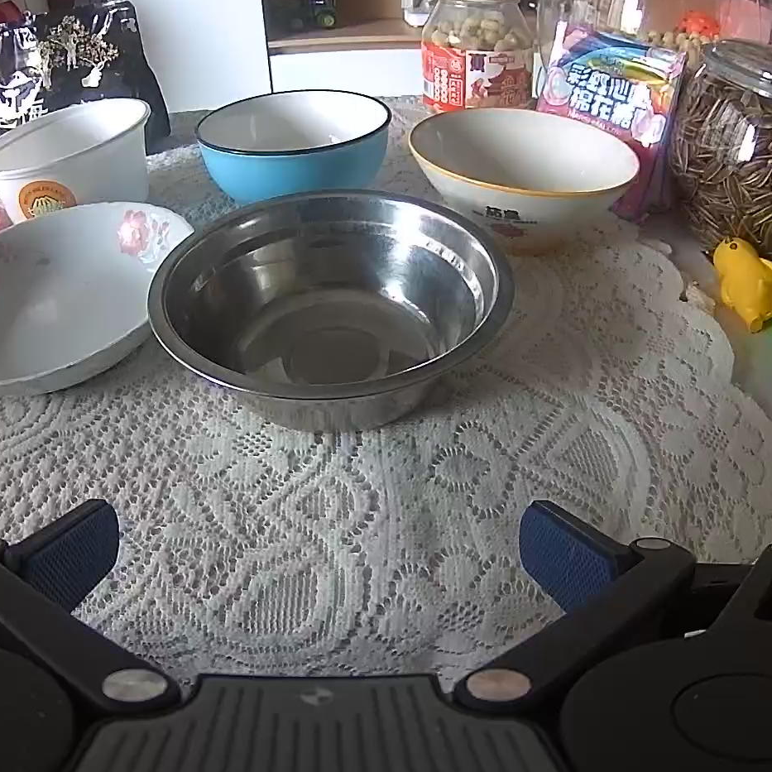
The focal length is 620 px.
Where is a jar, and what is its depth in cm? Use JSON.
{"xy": [476, 44], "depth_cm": 54.4}
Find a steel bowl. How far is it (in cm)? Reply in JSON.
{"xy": [329, 309], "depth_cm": 36.0}
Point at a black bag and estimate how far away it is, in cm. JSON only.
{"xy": [21, 70], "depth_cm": 53.9}
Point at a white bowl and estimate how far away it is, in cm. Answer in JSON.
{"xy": [531, 175], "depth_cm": 43.1}
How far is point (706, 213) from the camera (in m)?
0.368
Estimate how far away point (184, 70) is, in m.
1.677
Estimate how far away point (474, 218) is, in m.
0.368
